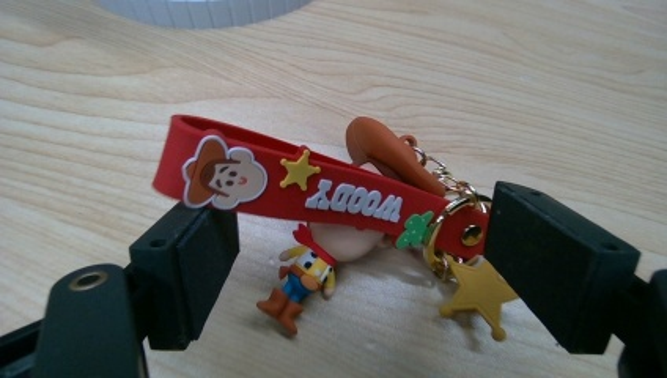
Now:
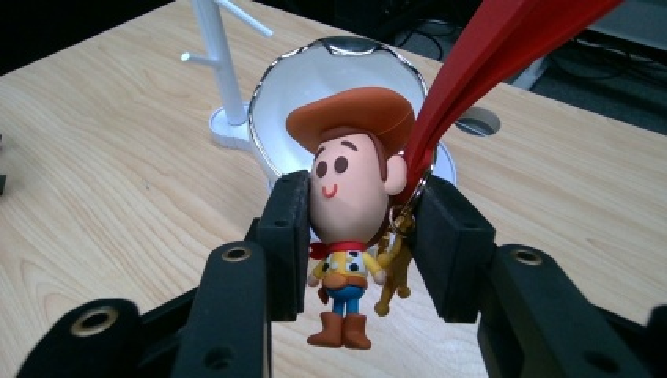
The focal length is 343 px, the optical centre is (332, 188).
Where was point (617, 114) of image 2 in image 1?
out of view
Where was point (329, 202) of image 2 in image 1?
moved
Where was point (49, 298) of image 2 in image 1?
out of view
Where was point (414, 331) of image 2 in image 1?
[321, 89]
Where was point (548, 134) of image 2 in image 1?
out of view
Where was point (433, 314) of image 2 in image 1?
[342, 67]
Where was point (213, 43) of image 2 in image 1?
out of view
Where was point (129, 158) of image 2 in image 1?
out of view
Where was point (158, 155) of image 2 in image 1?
out of view
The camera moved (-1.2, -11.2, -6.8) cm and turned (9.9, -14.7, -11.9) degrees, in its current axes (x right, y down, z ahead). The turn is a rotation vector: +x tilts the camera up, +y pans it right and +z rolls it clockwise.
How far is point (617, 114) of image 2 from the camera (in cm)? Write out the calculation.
In image 1: out of view, so can't triangulate
Depth by eye ~ 137.0 cm
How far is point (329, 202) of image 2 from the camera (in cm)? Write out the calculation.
In image 1: it moved, so can't triangulate
Depth by eye ~ 9.0 cm
